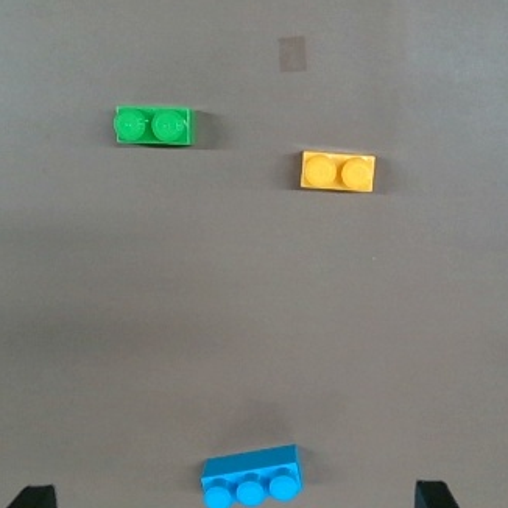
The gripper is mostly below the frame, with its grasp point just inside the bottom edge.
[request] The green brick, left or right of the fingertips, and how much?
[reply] 4.1 inches to the left
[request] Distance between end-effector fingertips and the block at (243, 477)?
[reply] about 17.5 inches
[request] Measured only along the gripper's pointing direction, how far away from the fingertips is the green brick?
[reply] about 13.8 inches
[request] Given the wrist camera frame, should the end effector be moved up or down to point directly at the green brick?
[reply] up
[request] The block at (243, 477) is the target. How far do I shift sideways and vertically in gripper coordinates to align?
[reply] 0.9 inches to the left / 7.1 inches down
